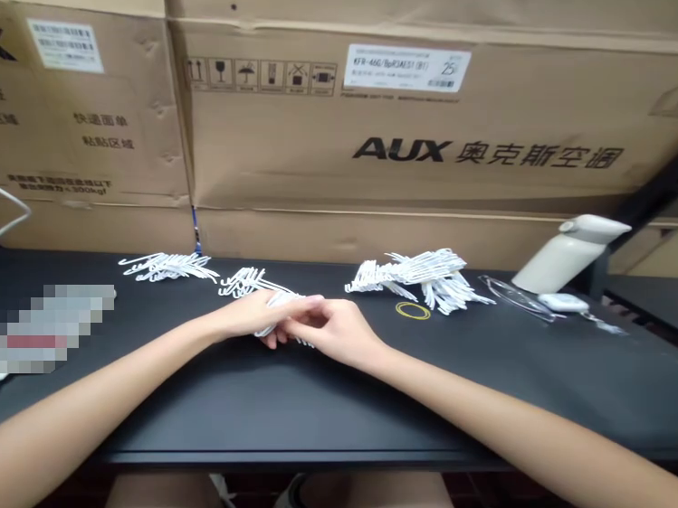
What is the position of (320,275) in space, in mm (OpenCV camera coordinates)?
(-41, 63, 616)

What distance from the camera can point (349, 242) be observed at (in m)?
0.567

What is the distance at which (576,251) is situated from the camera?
0.541 meters

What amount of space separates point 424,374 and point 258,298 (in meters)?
0.186

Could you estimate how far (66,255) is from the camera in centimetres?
44.4

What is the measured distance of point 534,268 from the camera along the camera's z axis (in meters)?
0.583

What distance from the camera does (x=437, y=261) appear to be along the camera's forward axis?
47.9cm

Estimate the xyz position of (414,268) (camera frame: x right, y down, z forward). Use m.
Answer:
(0.109, 0.031, 0.454)

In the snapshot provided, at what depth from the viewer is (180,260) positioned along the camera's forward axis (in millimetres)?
429

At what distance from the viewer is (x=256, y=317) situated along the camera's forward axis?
10.36 inches

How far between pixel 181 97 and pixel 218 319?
14.73 inches

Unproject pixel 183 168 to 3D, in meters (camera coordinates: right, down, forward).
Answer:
(-0.229, -0.168, 0.406)

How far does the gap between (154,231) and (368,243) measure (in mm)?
389

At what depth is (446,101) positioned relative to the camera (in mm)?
417

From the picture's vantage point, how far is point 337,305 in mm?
284
